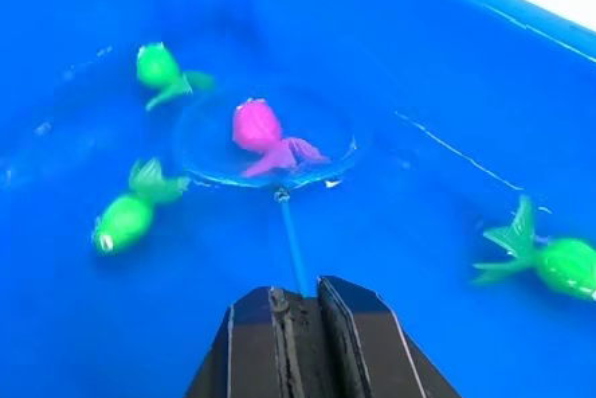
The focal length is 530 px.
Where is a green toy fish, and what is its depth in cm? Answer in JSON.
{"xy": [159, 71], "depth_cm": 20.8}
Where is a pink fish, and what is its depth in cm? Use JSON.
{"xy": [258, 132], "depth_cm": 18.4}
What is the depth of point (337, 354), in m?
0.070
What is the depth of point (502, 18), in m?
0.134
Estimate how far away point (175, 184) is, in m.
0.186
